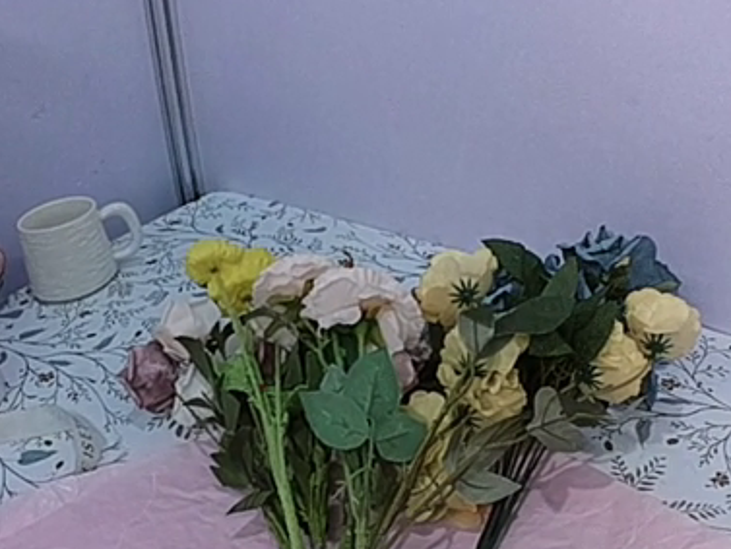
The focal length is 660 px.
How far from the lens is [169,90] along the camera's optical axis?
2.805 feet

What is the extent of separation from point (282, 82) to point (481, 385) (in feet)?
1.59

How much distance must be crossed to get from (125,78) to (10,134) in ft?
0.57

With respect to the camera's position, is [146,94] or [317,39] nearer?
[317,39]

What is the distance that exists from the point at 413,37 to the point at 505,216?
197 mm

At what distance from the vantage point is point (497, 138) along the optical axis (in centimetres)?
61.3

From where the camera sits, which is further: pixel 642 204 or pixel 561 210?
pixel 561 210

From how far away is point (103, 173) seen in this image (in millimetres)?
824

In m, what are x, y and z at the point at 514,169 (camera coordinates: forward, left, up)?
(0.616, -0.142, 0.101)

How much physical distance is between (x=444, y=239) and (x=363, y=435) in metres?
0.38

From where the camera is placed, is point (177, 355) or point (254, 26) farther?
point (254, 26)

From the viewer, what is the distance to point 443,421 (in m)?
0.41

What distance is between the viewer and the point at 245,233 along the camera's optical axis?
30.35 inches

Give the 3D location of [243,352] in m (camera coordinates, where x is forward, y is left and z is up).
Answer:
(0.478, 0.090, -0.057)

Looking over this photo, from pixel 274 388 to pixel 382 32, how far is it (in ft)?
1.26

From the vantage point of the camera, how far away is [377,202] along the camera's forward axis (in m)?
0.74

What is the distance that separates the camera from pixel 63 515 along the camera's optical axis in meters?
0.38

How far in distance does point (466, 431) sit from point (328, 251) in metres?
0.37

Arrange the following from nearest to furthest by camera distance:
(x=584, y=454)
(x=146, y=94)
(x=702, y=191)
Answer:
(x=584, y=454) < (x=702, y=191) < (x=146, y=94)

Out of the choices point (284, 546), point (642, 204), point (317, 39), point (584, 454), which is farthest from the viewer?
point (317, 39)

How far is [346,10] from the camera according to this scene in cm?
65.4

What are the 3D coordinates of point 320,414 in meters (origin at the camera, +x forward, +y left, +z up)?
(0.352, 0.024, -0.076)

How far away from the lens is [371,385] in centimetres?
38.1
